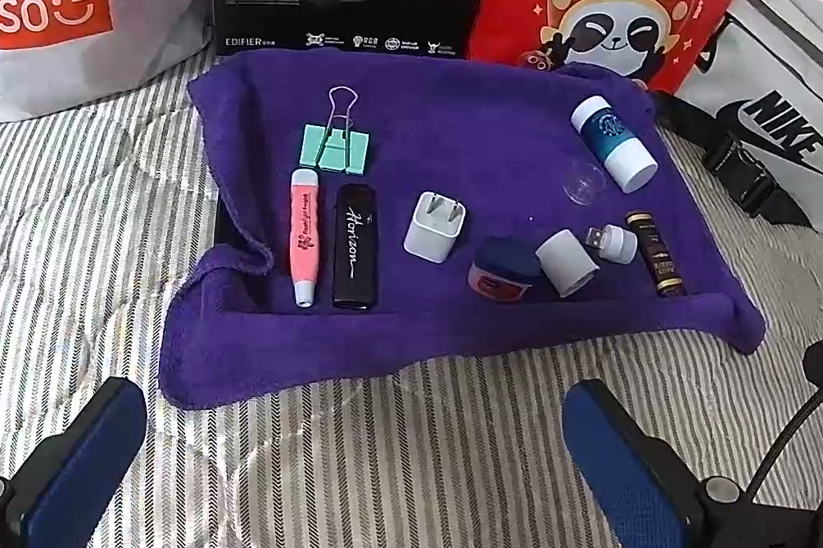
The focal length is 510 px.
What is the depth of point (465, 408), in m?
0.251
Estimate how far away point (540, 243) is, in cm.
31.2
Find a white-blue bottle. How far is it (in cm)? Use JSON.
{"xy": [613, 142], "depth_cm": 33.9}
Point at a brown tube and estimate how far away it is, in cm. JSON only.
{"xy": [658, 254], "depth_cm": 30.8}
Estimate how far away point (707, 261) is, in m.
0.291
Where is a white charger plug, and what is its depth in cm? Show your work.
Location: (433, 228)
Opposite edges: (423, 259), (446, 197)
Size in the image = √((446 - 423)² + (259 - 197)²) = 66 px
Physical size ≈ 3.8 cm
Depth = focal length · physical size / size in the image = 510 · 3.8 / 66 = 29.4 cm
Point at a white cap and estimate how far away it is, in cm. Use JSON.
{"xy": [566, 262], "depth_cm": 27.6}
